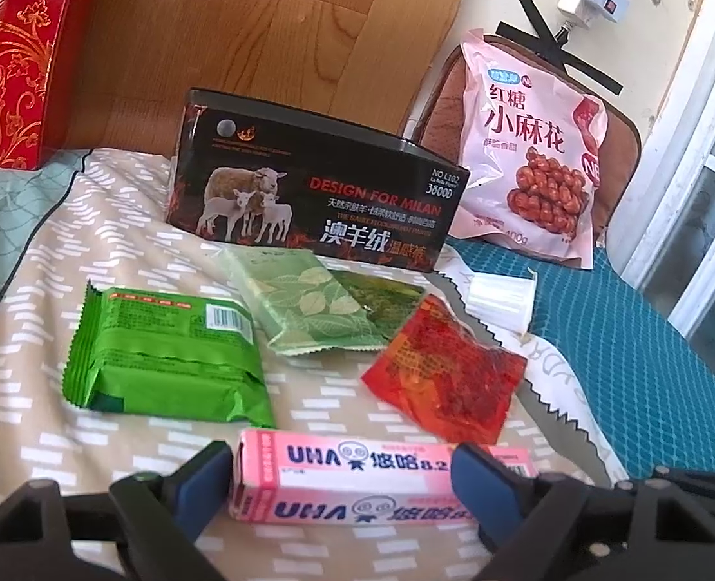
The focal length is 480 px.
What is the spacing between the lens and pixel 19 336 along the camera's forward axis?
16.0cm

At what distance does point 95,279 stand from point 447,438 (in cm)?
18.5

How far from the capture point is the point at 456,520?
0.516 ft

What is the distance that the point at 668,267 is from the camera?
641 mm

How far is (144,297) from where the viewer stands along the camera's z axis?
187 mm

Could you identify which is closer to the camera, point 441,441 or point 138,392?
point 138,392

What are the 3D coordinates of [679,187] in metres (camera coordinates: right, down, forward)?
(0.498, -0.173, 0.615)

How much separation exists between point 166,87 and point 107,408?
376 millimetres

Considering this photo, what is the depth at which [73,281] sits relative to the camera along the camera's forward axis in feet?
0.680

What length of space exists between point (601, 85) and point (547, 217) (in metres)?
0.272

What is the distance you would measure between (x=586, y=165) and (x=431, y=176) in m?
0.277

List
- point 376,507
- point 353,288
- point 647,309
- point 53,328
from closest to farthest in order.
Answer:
point 376,507 → point 53,328 → point 353,288 → point 647,309

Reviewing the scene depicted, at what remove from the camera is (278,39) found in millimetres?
426

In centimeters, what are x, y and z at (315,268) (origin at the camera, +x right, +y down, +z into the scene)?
(-2.2, -1.2, 25.5)

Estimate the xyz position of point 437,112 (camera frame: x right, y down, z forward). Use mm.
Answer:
(90, -203, 515)

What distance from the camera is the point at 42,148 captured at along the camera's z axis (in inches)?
12.60

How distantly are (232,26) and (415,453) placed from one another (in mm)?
425

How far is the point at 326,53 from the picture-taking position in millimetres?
448

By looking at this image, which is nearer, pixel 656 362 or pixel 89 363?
pixel 89 363

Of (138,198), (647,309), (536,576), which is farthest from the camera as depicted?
(647,309)

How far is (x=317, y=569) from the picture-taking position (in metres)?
0.130

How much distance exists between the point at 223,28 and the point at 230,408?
390 mm

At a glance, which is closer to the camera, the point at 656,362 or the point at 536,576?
the point at 536,576
